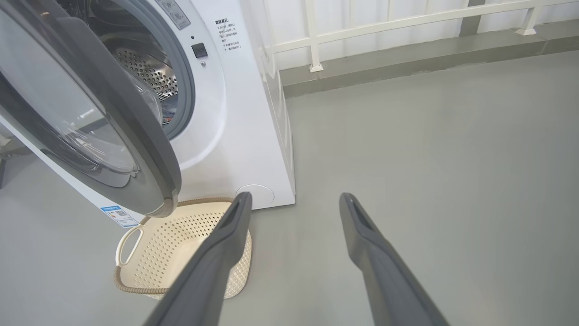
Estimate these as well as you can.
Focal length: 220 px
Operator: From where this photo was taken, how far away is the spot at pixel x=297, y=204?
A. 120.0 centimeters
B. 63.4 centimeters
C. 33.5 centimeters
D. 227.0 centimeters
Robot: B
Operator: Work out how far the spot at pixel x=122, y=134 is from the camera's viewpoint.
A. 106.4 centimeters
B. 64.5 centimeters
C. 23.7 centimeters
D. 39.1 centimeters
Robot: C
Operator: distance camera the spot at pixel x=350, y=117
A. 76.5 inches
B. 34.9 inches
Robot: B
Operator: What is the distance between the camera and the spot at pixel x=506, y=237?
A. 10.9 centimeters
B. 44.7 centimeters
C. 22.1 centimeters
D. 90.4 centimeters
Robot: B
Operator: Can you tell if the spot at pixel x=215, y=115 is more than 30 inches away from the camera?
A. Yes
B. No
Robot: B
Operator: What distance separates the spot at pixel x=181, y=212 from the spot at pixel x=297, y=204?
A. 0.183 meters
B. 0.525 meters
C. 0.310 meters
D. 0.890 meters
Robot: C
